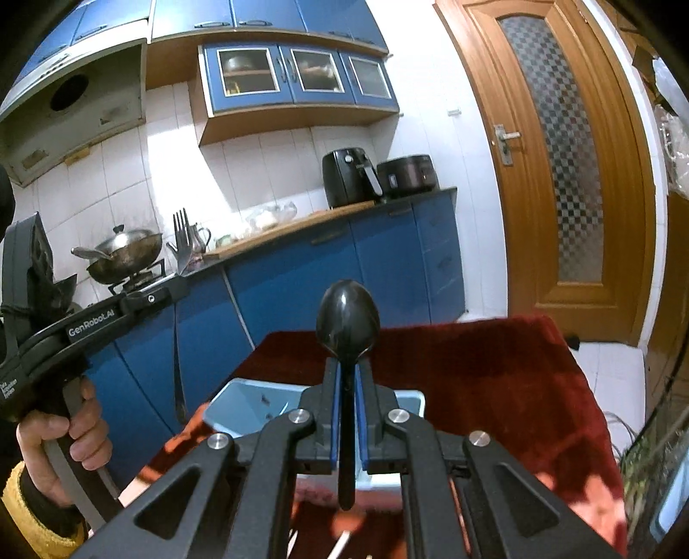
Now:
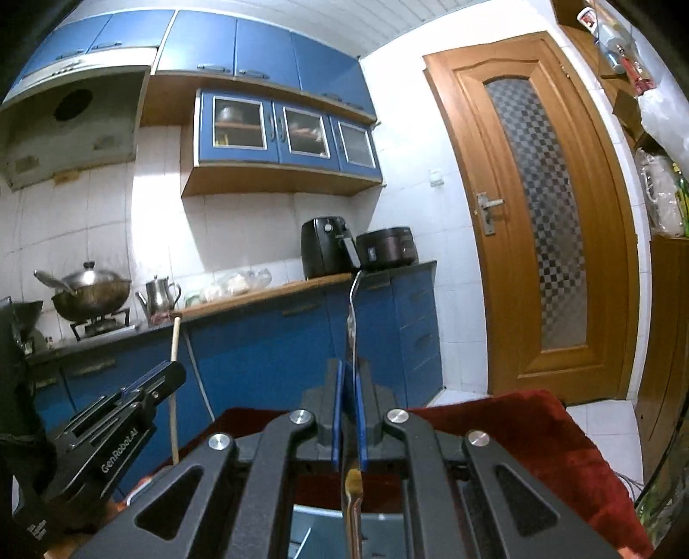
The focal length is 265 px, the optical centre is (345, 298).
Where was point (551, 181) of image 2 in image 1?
[569, 119]
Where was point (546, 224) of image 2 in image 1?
[563, 159]
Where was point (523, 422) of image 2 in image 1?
[522, 341]
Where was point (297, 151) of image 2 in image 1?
[310, 89]
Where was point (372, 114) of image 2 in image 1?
[383, 47]
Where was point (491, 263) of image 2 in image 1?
[509, 193]
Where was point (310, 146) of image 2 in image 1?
[323, 83]
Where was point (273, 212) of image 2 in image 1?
[292, 147]
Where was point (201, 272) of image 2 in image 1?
[229, 213]
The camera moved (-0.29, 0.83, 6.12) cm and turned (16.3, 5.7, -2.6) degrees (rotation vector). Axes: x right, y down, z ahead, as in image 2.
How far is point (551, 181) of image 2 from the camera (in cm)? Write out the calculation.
Same point in image 1: (569, 119)
Lens distortion: too large to triangulate
Depth by eye: about 78.6 cm
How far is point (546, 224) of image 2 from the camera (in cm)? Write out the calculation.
Same point in image 1: (563, 159)
Lens distortion: too large to triangulate
Depth by eye: about 84.6 cm
